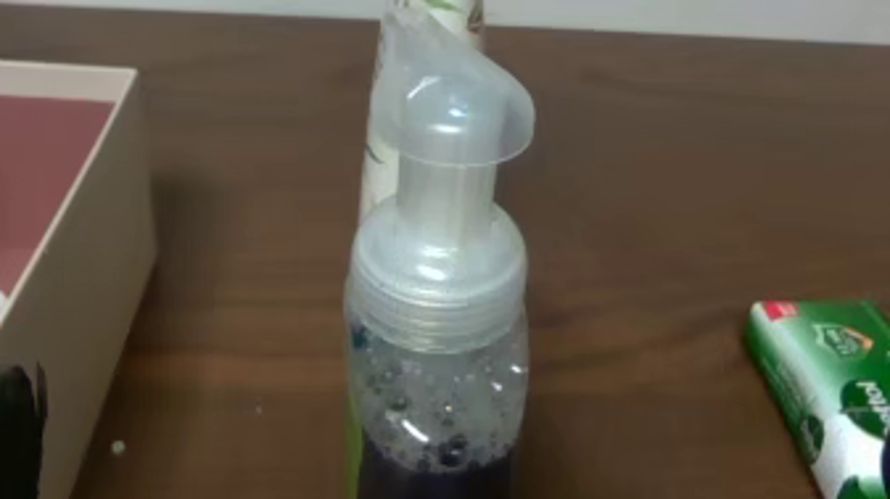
Would nudging the camera rightward bring the green packet at [833, 357] closer to the middle of the view? -> yes
After a horizontal flip of the picture, which one should I tell a viewer is the rightmost, the green packet at [833, 357] or the bottle at [434, 291]? -> the bottle
In a depth image where larger numbers mean farther from the camera, which would have the smaller value, the green packet at [833, 357] or the bottle at [434, 291]? -> the bottle
If the camera may only move in a straight line, which of the bottle at [434, 291] or the green packet at [833, 357] is the longer trip to bump? -> the green packet
